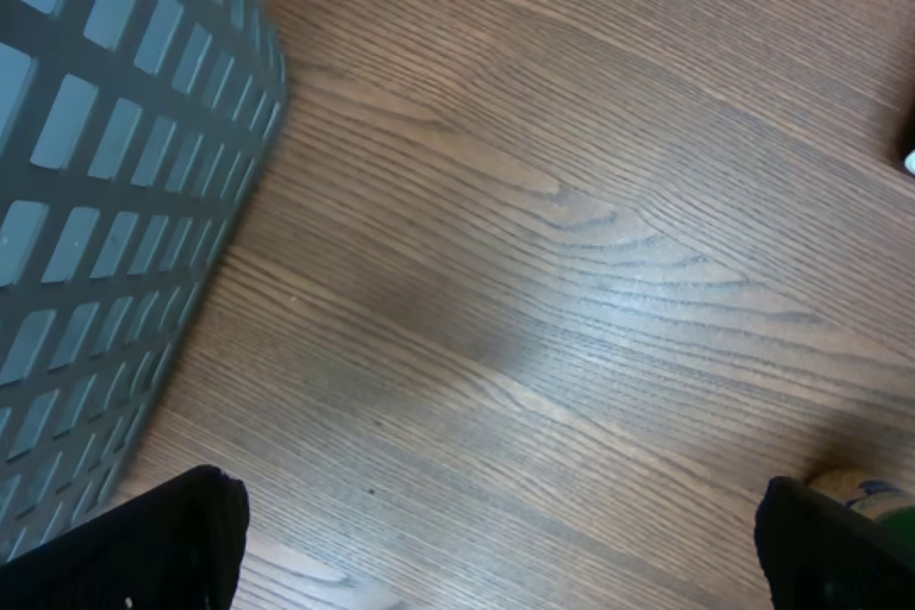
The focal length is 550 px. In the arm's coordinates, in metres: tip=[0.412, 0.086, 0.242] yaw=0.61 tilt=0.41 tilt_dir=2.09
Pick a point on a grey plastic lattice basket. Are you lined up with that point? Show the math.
Grey plastic lattice basket: at (117, 94)
Spot straight below the gripper: (479, 340)
Gap right in the image ≈ -0.111 m
Gap up in the image ≈ 0.094 m
Image right, in the arm's axes = (cos(yaw), sin(yaw)) = (cos(0.61), sin(0.61)) = (0.820, 0.573)
Image up, in the arm's axes = (-sin(yaw), cos(yaw)) = (-0.573, 0.820)
Move = gap right × image right + gap up × image up = -0.111 × (0.820, 0.573) + 0.094 × (-0.573, 0.820) = (-0.145, 0.013) m
Goal = tip + move = (0.412, 0.086) + (-0.145, 0.013) = (0.267, 0.099) m
Distance to move = √((-0.145)² + 0.013²) = 0.146 m
Lined up (within 0.02 m)? 0.146 ≥ 0.02, so no
